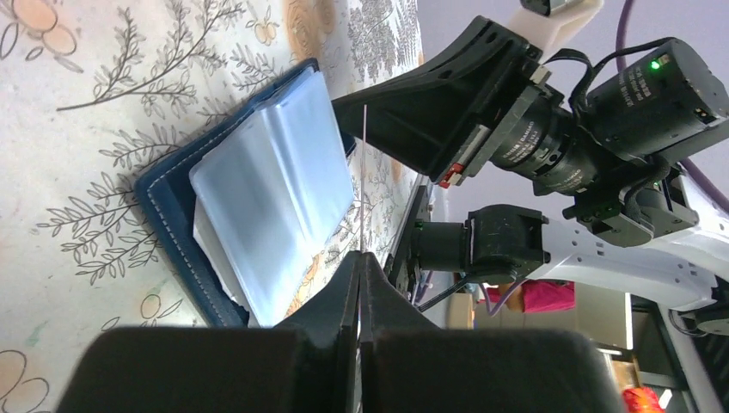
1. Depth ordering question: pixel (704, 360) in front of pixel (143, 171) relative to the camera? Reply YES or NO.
NO
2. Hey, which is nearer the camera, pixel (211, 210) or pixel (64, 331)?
pixel (64, 331)
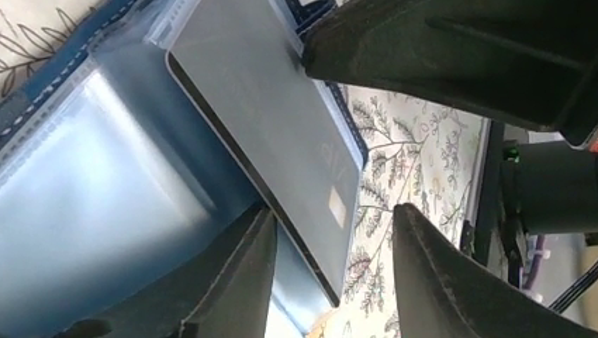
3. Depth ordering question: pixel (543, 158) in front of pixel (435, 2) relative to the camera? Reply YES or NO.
NO
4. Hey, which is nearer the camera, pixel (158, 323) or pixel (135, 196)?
pixel (158, 323)
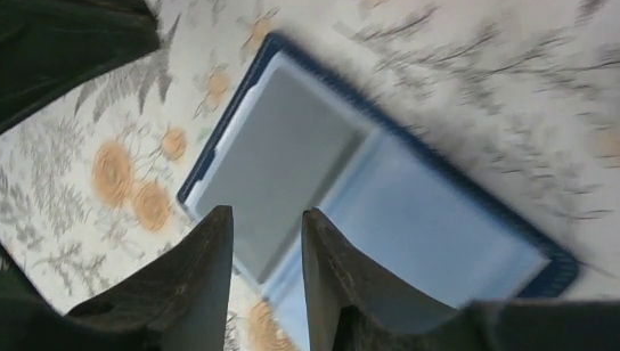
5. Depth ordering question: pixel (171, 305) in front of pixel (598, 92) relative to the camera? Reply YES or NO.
YES
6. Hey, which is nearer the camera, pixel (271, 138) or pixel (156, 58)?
pixel (271, 138)
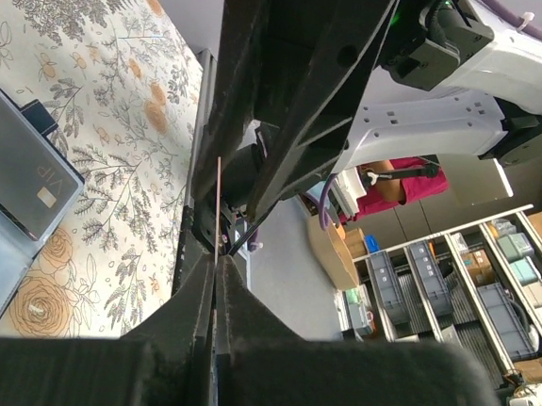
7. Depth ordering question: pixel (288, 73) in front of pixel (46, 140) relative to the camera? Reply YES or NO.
YES
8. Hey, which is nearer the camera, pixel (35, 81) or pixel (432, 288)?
pixel (35, 81)
